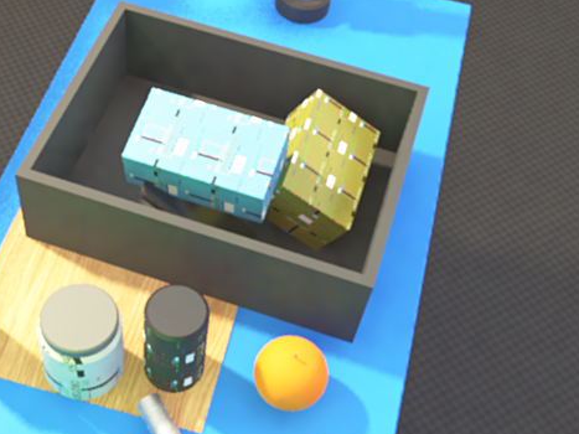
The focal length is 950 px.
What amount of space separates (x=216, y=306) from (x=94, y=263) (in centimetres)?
15.2

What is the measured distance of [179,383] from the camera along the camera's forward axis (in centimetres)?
99.0

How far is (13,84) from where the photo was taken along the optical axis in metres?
2.295

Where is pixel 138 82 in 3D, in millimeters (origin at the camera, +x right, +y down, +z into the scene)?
(-203, -181, 1260)

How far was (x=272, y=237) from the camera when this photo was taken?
3.742ft

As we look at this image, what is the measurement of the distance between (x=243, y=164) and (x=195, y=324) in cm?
19.5

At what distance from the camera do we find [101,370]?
3.104ft

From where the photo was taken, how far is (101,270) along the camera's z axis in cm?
108.7

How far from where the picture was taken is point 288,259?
0.984 metres

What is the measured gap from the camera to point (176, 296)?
939mm

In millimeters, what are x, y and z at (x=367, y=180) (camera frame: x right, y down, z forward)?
(98, -46, 1210)

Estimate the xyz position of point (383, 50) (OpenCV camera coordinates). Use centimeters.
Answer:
(13.3, -23.6, 135.8)

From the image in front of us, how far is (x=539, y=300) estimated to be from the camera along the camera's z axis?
2.117m

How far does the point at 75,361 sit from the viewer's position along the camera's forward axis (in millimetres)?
919

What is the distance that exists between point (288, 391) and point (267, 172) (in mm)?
231
